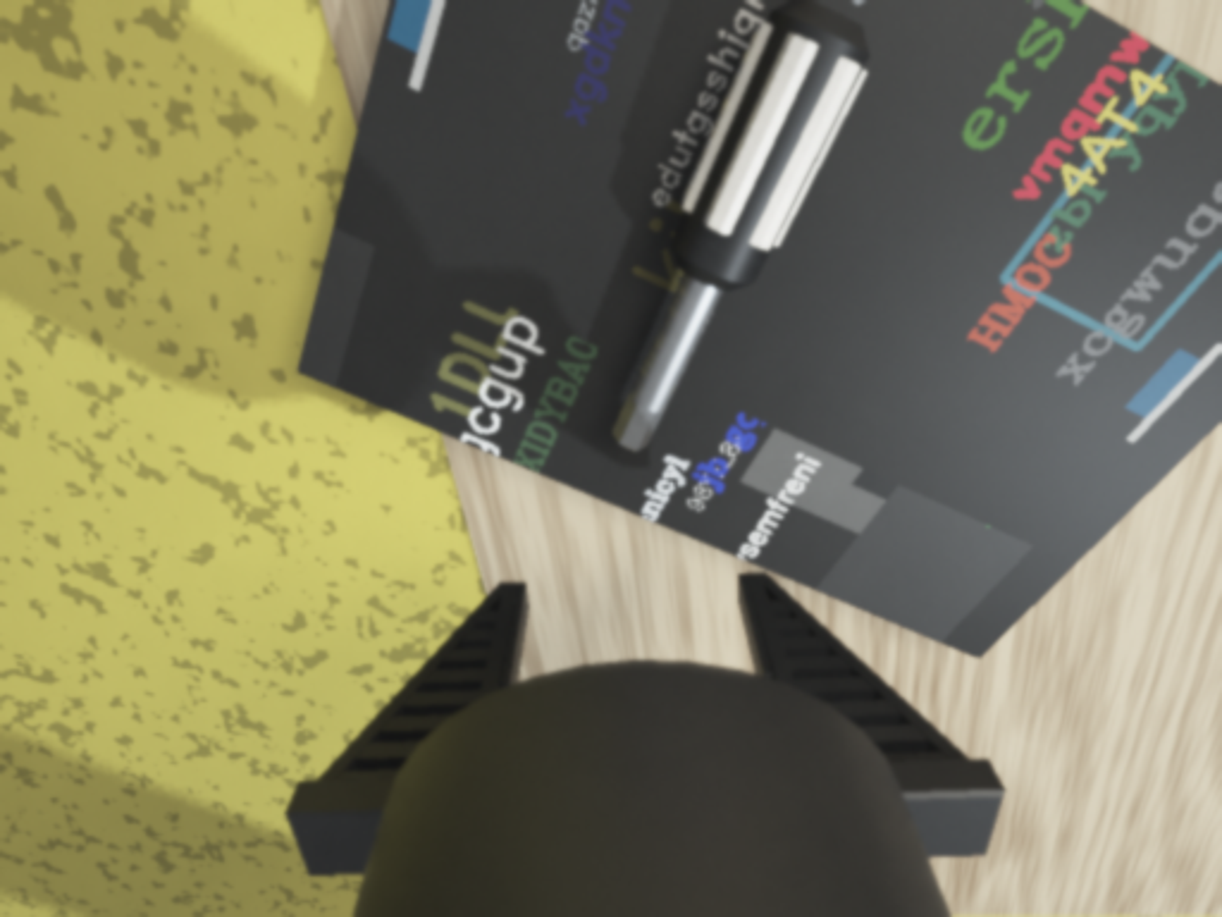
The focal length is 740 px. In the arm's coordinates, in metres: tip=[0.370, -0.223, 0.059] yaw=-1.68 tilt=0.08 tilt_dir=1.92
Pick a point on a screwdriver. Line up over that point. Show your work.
Screwdriver: pixel (750, 182)
Where the gripper would land: (638, 511)
Gap right in the image ≈ 0.021 m
Gap up in the image ≈ 0.075 m
Image right, in the arm's axes = (cos(yaw), sin(yaw)) = (cos(-1.68), sin(-1.68)) = (-0.109, -0.994)
Image up, in the arm's axes = (-sin(yaw), cos(yaw)) = (0.994, -0.109)
Move = gap right × image right + gap up × image up = 0.021 × (-0.109, -0.994) + 0.075 × (0.994, -0.109) = (0.072, -0.029) m
New position = tip + move = (0.370, -0.223) + (0.072, -0.029) = (0.442, -0.252) m
Distance to move = √(0.072² + (-0.029)²) = 0.078 m
Lined up to begin with (within 0.02 m)? 0.078 ≥ 0.02, so no
